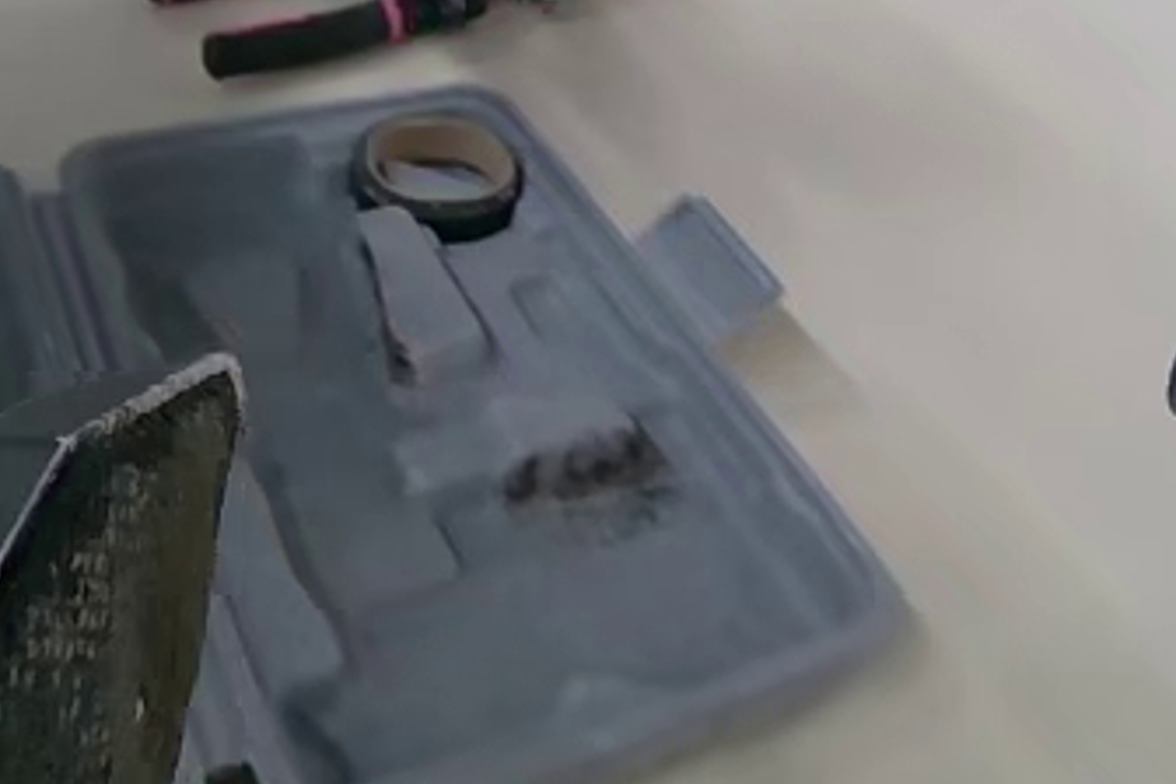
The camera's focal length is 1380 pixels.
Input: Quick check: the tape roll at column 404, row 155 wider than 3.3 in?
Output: no
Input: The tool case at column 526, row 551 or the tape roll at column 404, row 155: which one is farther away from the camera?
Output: the tape roll
